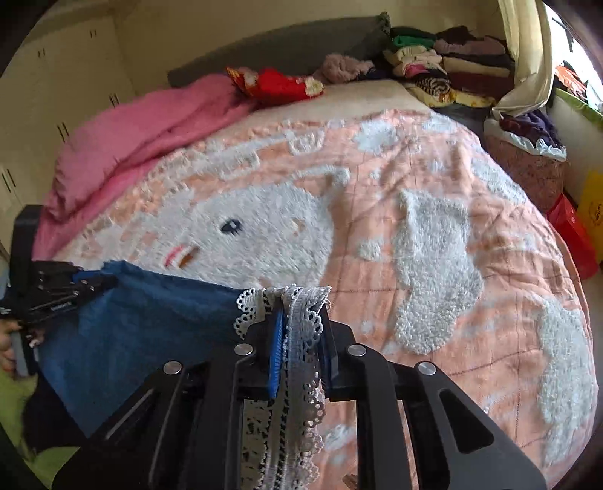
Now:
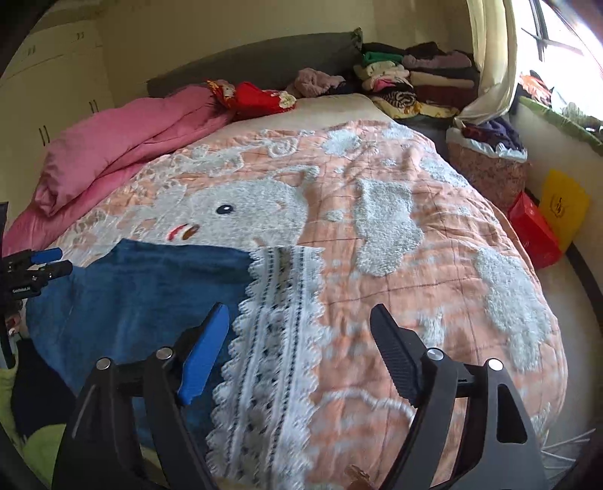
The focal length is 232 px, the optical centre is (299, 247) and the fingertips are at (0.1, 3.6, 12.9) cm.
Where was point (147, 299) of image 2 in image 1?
[132, 343]
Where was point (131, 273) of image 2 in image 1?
[120, 306]
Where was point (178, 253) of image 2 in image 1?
[164, 287]
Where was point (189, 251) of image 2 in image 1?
[175, 287]
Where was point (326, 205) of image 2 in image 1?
[357, 231]
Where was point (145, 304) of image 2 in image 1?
[130, 350]
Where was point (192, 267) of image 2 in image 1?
[173, 310]
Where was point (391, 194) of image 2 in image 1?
[444, 217]
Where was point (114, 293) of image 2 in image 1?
[105, 328]
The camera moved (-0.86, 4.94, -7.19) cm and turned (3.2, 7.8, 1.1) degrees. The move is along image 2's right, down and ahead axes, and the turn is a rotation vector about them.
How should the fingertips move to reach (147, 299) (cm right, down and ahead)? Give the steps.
Match in image 1: (132, 343)
Lens distortion: too large to triangulate
Depth ≈ 20.6 cm
Right of the camera ≈ -16.4 cm
Down from the camera ≈ 5.5 cm
From the fingertips = (right, down, depth) - fingertips = (-16.4, 5.5, 20.6) - (0.1, 3.6, 12.9) = (-16.5, 1.9, 7.7) cm
Between the fingers? no
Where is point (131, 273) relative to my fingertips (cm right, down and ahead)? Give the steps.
Match in image 1: (120, 306)
Lens distortion: too large to triangulate
Depth ≈ 23.5 cm
Right of the camera ≈ -21.2 cm
Down from the camera ≈ 3.3 cm
From the fingertips = (right, down, depth) - fingertips = (-21.2, 3.3, 23.5) - (0.1, 3.6, 12.9) = (-21.3, -0.3, 10.6) cm
Between the fingers? no
